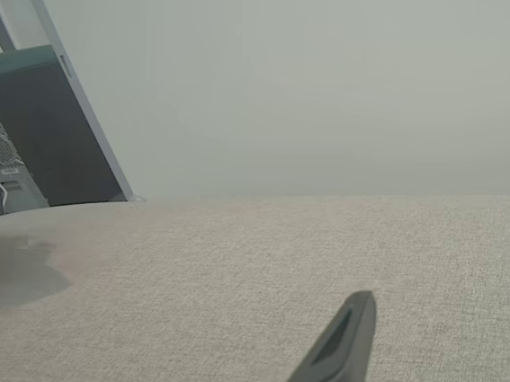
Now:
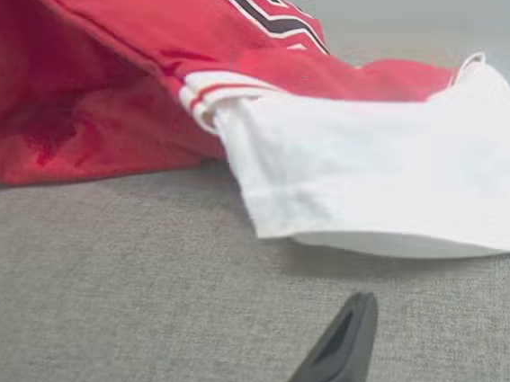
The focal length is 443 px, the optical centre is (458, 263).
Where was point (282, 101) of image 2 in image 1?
out of view
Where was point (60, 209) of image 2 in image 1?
out of view
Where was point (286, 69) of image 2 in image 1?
hidden
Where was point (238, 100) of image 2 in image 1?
out of view
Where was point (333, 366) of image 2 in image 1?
on the gripper
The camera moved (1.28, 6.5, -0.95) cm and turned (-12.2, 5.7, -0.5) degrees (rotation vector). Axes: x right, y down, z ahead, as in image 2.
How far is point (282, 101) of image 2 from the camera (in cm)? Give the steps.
In image 1: out of view, so can't triangulate
Depth ≈ 15.3 cm
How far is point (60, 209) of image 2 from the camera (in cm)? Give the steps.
In image 1: out of view, so can't triangulate
Depth ≈ 20.3 cm
